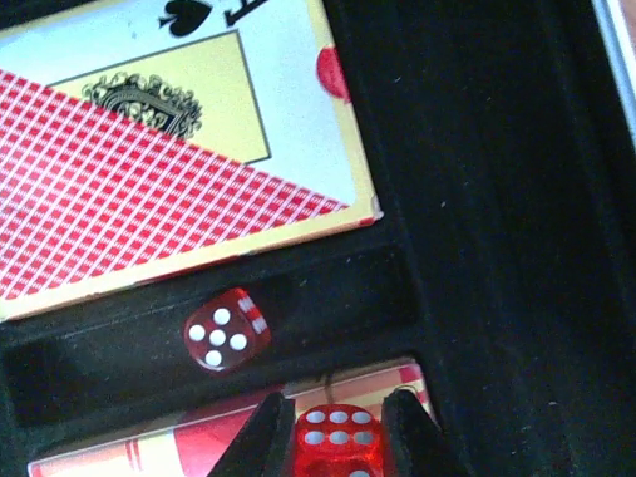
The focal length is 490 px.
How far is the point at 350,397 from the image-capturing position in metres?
0.105

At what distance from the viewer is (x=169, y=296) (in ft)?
0.390

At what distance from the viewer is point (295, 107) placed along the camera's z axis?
4.10 inches

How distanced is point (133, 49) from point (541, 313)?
0.111m

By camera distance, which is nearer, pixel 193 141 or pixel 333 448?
pixel 333 448

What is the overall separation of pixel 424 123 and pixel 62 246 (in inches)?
3.48

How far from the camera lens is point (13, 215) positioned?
10.8cm

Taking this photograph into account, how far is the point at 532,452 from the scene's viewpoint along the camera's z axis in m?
0.118

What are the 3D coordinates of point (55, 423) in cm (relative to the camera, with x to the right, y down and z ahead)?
(-6.3, 4.4, 11.7)

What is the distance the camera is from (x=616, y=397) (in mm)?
107

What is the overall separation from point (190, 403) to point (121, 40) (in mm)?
84

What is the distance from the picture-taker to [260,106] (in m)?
0.104

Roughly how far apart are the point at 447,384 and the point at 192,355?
2.39 inches

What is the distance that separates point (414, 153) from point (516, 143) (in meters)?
0.024

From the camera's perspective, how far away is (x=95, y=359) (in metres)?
0.123

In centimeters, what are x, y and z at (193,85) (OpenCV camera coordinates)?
(-2.6, -3.2, 10.5)

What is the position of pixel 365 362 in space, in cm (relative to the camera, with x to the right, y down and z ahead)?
(1.1, 2.8, 11.3)

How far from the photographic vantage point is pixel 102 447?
10.8 cm

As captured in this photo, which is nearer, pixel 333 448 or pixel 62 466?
pixel 333 448

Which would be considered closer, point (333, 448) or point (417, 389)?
point (333, 448)

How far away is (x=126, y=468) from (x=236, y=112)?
8.1 centimetres
